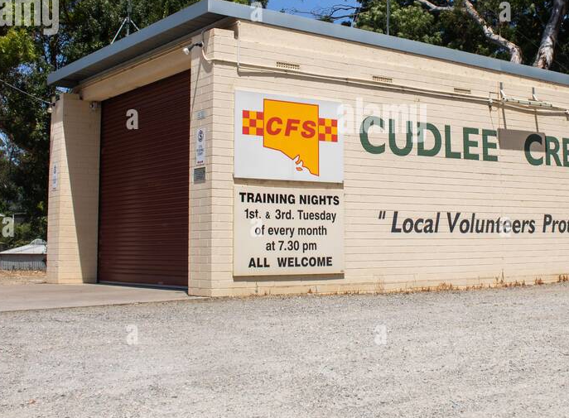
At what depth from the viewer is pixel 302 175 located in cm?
1265

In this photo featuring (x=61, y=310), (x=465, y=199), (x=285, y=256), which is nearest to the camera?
(x=61, y=310)

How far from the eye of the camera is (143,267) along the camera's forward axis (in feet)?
51.5

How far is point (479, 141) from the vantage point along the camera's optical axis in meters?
15.3

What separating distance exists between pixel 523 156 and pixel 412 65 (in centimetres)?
348

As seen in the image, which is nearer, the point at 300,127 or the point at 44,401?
the point at 44,401

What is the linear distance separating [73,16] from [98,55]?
11.8 meters

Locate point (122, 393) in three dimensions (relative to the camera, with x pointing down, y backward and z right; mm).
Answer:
(1327, -5912, -1149)

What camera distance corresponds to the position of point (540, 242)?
53.7 feet

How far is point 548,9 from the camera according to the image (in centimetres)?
3269

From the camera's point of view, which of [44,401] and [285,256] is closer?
[44,401]

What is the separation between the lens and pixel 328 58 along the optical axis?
13.2 m

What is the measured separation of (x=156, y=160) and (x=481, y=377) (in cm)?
1017

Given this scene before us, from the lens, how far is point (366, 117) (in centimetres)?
1357

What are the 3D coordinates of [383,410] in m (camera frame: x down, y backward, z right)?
(1.37, -5.34, 0.68)

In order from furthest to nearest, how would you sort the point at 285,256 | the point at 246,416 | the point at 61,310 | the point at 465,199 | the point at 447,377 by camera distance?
the point at 465,199, the point at 285,256, the point at 61,310, the point at 447,377, the point at 246,416

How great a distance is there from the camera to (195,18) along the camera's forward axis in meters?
12.4

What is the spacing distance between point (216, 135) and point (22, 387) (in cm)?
633

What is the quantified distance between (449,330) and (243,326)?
7.56 feet

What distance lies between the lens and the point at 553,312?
9.98 meters

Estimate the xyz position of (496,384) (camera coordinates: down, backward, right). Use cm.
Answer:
(137, -598, 165)

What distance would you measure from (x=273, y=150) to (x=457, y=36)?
24482 millimetres

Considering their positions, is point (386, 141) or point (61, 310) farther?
point (386, 141)
